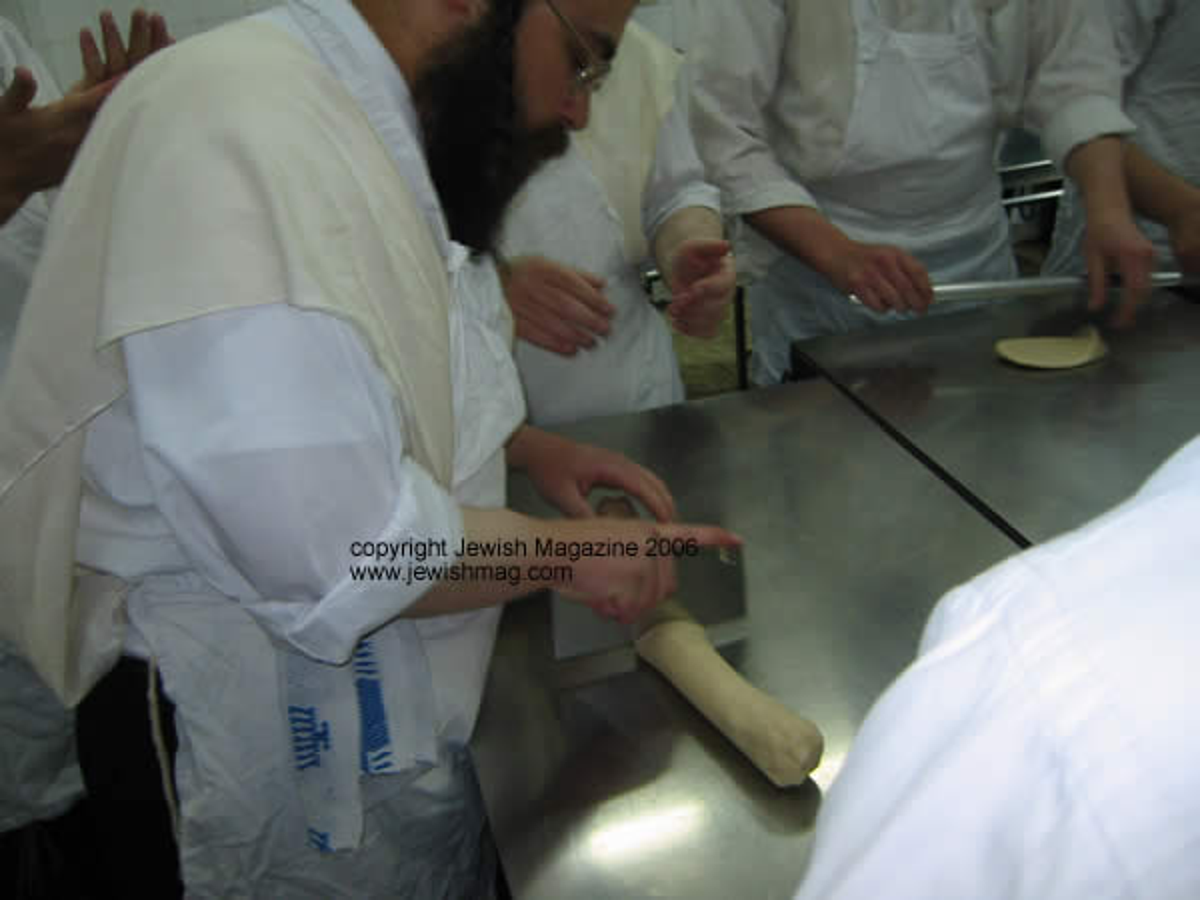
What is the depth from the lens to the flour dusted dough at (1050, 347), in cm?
129.9
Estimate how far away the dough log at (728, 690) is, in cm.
71.3
